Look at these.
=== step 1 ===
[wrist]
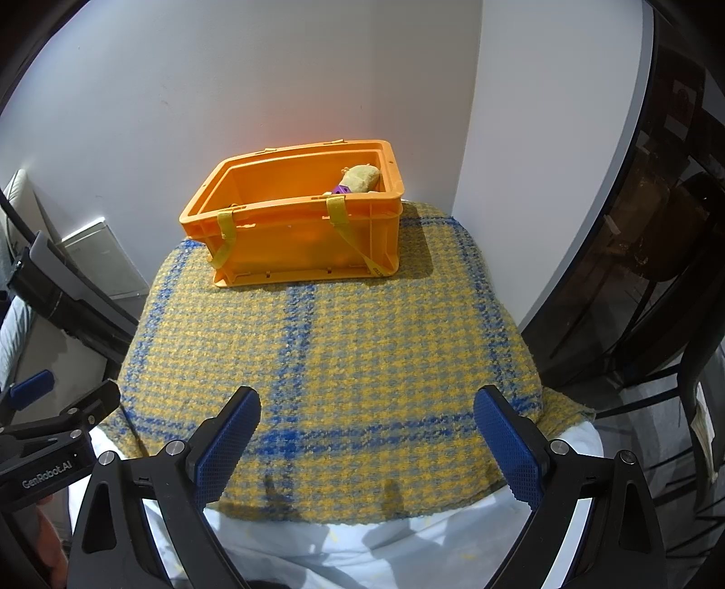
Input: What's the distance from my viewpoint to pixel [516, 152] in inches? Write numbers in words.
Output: Twelve inches
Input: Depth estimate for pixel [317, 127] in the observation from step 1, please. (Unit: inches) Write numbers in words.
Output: Seventeen inches
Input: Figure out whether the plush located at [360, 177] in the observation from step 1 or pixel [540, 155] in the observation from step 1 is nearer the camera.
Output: Pixel [540, 155] in the observation from step 1
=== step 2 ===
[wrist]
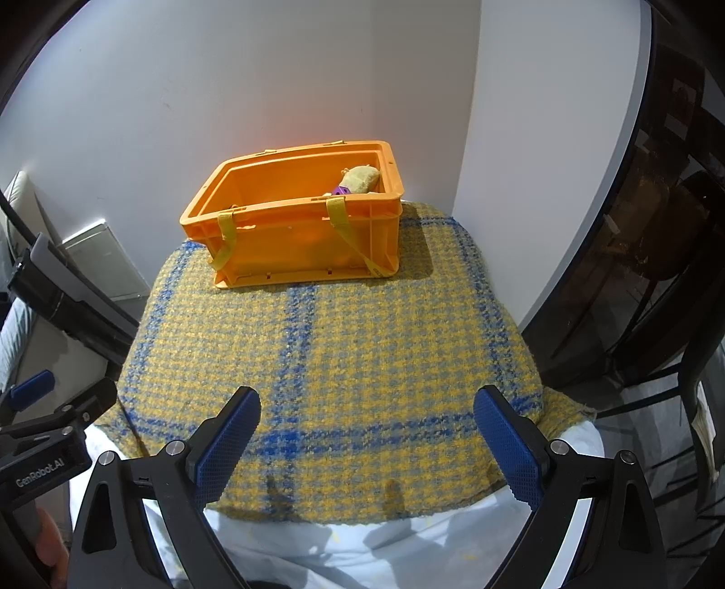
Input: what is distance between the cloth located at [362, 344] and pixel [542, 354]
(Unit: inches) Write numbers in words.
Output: Forty-two inches
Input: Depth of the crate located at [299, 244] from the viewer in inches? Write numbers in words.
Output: Fourteen inches
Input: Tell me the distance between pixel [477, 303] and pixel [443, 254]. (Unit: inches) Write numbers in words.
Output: Four inches
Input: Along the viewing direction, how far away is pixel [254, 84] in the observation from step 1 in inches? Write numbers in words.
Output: Thirteen inches
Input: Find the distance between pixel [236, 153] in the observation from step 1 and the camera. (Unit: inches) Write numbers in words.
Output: Seventeen inches
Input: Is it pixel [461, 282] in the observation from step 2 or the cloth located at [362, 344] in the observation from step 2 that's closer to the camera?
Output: The cloth located at [362, 344] in the observation from step 2
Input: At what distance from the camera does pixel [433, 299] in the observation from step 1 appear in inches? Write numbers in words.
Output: Fifteen inches
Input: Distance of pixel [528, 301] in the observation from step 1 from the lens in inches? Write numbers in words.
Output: Fourteen inches
